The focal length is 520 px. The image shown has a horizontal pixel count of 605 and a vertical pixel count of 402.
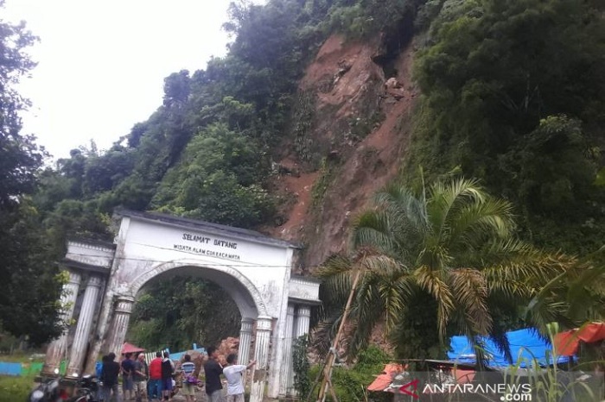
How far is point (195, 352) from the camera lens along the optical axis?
22.9 metres

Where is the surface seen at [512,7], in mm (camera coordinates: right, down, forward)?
(5899, -5438, 14469)

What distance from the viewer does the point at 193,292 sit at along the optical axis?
26734 millimetres

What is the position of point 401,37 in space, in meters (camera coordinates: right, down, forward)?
(5.19, -8.59, 27.08)

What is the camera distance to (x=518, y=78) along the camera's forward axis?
50.2 ft

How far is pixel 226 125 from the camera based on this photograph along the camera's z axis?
30609mm

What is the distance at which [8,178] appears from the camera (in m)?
9.32

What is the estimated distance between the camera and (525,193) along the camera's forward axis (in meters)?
14.4

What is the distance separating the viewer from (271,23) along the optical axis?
3403 cm

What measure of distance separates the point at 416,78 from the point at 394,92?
8.89 meters

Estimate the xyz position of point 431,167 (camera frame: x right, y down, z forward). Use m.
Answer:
(4.60, -1.18, 18.36)

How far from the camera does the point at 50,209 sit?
4191 centimetres

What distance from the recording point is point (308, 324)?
46.6 feet

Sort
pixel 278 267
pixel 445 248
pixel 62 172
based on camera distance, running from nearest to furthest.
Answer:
pixel 445 248, pixel 278 267, pixel 62 172

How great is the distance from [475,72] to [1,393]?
1458 centimetres

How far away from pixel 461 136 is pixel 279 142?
50.6 feet

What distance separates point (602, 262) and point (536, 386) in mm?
1468

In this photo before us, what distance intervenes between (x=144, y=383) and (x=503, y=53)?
13.6 metres

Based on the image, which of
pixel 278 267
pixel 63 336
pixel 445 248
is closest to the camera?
pixel 445 248

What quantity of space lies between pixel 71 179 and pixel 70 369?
3592 cm

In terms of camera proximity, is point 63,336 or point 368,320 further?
point 63,336

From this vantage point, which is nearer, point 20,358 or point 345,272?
point 345,272

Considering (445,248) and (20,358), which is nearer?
(445,248)
